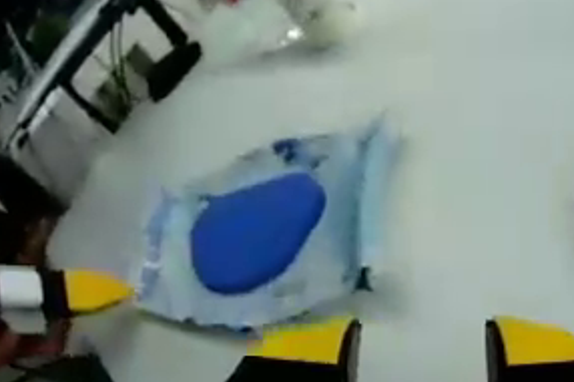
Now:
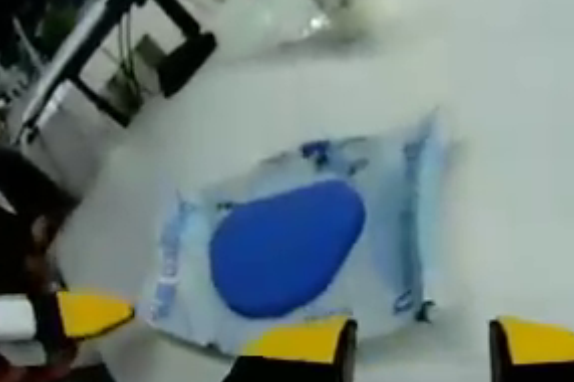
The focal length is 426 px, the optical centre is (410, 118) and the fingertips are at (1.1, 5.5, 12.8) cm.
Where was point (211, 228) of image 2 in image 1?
[192, 218]
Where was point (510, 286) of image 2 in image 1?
[446, 262]
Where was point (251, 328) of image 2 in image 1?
[223, 303]
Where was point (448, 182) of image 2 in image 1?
[395, 173]
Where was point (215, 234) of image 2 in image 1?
[196, 223]
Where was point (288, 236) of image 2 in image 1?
[257, 222]
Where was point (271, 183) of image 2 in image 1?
[246, 177]
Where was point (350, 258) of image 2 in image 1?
[309, 240]
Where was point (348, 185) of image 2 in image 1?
[311, 178]
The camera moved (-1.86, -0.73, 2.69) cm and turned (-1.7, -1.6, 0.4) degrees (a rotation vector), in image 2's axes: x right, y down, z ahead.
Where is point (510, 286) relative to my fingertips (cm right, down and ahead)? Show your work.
Same point in image 1: (446, 262)
Lens distortion: too large to triangulate
Estimated depth ≈ 15.2 cm
Right of the camera ≈ 3.9 cm
Down from the camera ≈ 6.5 cm
Offset = (right, down, depth) - fingertips = (3.9, 6.5, 15.2) - (1.1, 5.5, 12.8) = (2.8, 1.0, 2.4) cm
Would closing now pinch that exact spot? no
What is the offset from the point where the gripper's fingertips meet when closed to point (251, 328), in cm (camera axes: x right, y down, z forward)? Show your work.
Same point in image 1: (223, 303)
Lens distortion: significant, but it mostly cancels in the depth
With the camera's turn undone = (223, 303) rotated by (1.7, 1.6, -0.4) degrees = (240, 287)
Parallax in y = 287 - 328 = -41 px
Pixels from centre = 287 - 118 = 169 px
Depth = (focal length × move down - pixels from centre × move ahead) / parallax = (426 × (-0.73) - 169 × 2.69) / (-41) = (-310.98 - 454.61) / (-41) = -765.59 / (-41) = 18.7 cm
Right of the camera ≈ -8.1 cm
Down from the camera ≈ 10.7 cm
Offset = (right, down, depth) - fingertips = (-8.1, 10.7, 18.7) - (1.1, 5.5, 12.8) = (-9.2, 5.2, 5.9) cm
Would closing now pinch that exact spot? no
